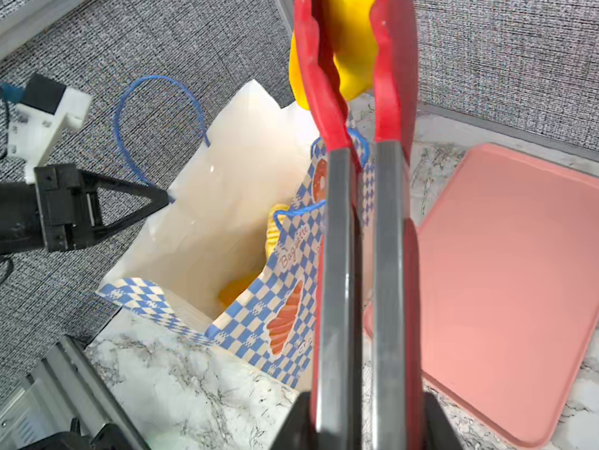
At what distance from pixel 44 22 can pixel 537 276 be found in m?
0.758

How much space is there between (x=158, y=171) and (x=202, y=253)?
36.8cm

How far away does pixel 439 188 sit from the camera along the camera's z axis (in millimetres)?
623

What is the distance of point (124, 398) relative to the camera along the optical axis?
66.6cm

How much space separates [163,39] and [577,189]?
0.742 m

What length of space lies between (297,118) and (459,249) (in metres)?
0.309

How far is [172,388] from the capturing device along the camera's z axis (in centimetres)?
63.9

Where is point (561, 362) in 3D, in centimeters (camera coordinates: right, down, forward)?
(32.4, 16.0, 42.2)

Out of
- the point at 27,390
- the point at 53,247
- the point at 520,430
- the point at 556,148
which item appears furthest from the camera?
the point at 27,390

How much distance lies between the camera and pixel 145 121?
2.441ft

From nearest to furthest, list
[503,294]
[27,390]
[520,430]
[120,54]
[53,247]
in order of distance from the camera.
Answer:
[53,247], [520,430], [503,294], [120,54], [27,390]

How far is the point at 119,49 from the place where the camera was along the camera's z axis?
0.670 m

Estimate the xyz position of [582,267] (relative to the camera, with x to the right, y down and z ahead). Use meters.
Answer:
(0.392, 0.056, 0.460)

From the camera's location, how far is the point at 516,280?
0.489 m

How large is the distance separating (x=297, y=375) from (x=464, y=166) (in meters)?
0.424

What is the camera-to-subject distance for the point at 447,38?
625 mm

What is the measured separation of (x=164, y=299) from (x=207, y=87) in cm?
53.6

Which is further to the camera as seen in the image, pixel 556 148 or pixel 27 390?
pixel 27 390

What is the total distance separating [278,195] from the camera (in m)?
0.555

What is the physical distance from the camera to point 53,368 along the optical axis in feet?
2.484

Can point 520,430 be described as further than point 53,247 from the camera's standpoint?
Yes

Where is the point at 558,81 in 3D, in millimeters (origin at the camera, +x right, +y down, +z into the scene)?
(419, -217, 528)

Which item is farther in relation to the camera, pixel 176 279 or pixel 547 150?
pixel 547 150
